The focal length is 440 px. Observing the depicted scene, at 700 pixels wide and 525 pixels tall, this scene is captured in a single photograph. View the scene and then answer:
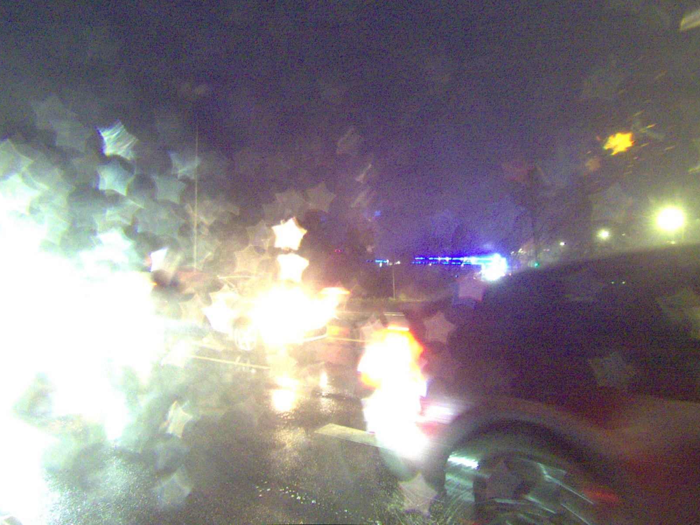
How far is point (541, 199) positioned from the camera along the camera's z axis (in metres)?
29.0

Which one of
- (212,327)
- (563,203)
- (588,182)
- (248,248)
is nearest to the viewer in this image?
(212,327)

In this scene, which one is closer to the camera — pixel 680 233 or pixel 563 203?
pixel 680 233

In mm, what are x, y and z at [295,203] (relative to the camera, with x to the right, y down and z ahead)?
(-5536, -5804, 43844)

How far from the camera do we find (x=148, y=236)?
5200 cm

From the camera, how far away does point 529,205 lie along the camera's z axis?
30761 mm

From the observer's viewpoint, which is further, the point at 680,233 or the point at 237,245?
the point at 237,245

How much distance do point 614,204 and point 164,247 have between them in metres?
48.1

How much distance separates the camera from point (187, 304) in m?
8.49

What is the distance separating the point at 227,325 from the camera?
782cm

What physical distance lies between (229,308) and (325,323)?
1.79 m

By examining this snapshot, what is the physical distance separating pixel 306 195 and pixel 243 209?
31.1 ft

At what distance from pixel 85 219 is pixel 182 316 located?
62917 mm

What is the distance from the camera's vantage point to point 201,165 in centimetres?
222

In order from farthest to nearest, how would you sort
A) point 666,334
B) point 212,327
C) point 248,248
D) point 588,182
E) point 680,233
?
point 248,248 > point 588,182 > point 212,327 > point 666,334 > point 680,233

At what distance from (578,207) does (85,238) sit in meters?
59.0

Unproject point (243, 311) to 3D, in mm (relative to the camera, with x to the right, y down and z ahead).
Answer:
(-1891, 848, 7639)

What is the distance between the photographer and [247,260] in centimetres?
4622

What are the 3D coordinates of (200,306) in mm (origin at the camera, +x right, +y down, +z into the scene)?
(-2918, 830, 8303)

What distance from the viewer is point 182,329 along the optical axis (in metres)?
8.54

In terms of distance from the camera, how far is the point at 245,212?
50.5 m

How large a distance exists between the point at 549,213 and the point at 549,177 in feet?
12.1
